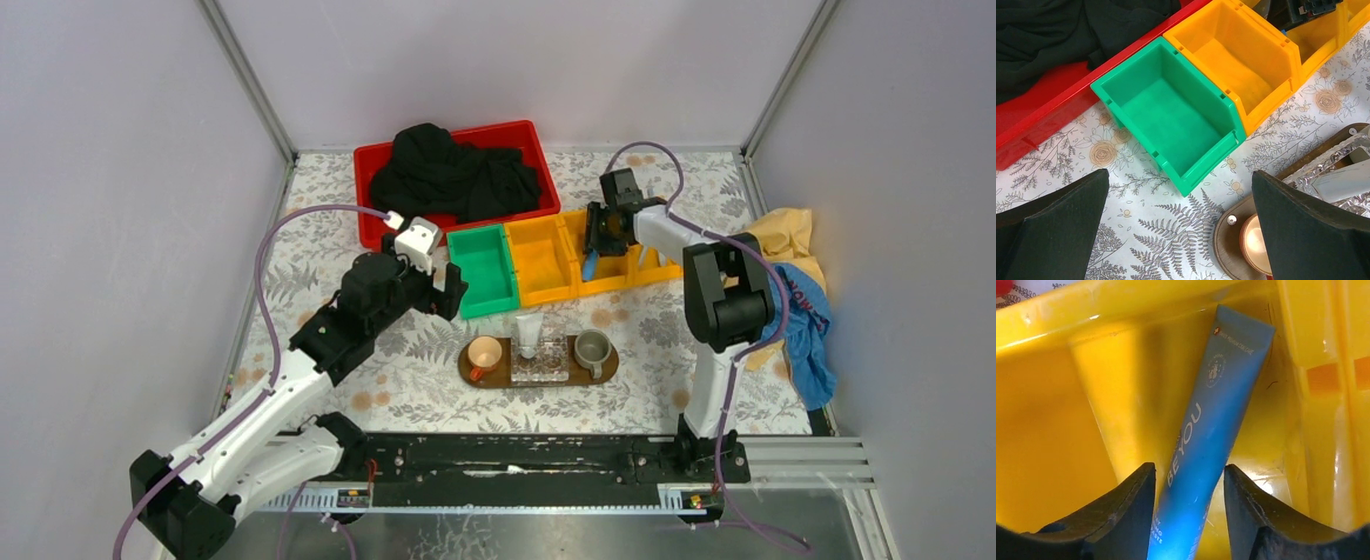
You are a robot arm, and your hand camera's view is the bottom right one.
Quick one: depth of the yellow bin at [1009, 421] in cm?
11.5cm

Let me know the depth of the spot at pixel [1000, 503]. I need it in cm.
10.6cm

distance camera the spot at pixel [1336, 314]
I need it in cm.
6.4cm

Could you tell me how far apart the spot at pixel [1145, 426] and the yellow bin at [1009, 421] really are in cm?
6.6cm

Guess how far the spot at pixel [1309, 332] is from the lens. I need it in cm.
6.6cm

